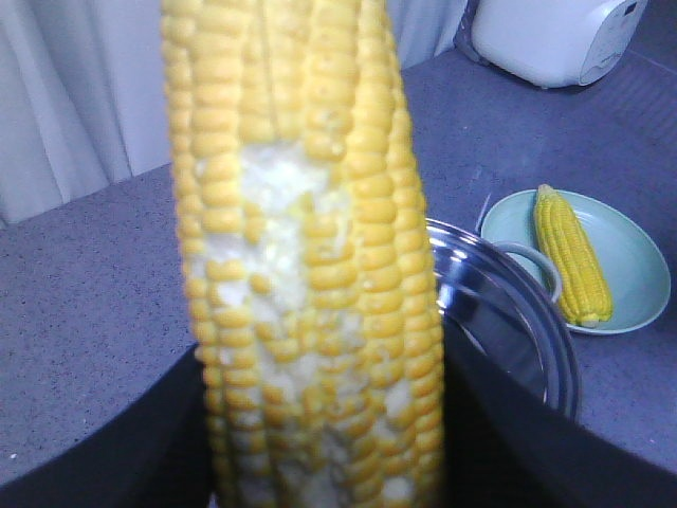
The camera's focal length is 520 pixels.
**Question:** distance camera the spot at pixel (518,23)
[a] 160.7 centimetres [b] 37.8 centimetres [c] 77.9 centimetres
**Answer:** [c]

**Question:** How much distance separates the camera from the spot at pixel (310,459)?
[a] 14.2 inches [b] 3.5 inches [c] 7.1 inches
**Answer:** [b]

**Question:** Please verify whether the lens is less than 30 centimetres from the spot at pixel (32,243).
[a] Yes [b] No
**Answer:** [b]

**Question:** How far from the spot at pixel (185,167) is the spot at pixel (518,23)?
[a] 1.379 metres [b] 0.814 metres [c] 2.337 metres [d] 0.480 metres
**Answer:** [b]

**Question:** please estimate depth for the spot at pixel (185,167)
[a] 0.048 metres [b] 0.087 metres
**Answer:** [b]

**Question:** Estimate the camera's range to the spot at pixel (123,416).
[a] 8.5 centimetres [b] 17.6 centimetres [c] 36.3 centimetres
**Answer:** [a]

